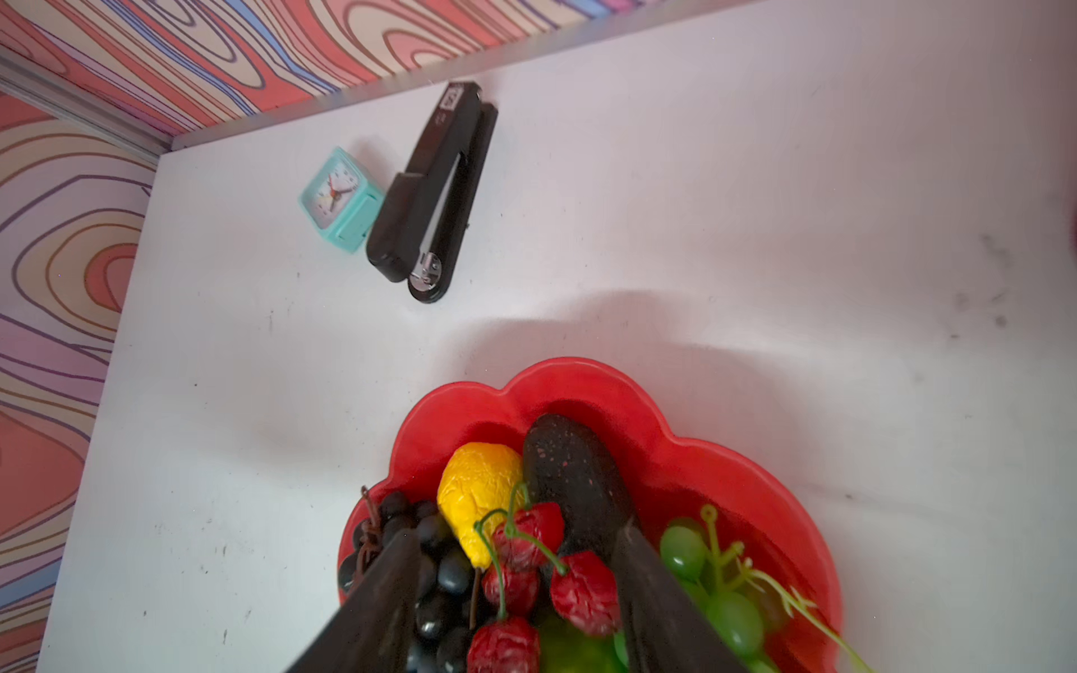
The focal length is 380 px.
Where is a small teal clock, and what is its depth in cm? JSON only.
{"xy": [342, 199], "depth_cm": 31.1}
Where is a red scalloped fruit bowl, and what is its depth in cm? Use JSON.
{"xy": [679, 473], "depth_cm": 18.2}
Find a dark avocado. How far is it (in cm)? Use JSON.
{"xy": [570, 468], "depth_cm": 18.0}
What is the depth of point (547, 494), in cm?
18.0
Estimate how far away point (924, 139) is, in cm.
18.7
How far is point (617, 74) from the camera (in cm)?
26.1
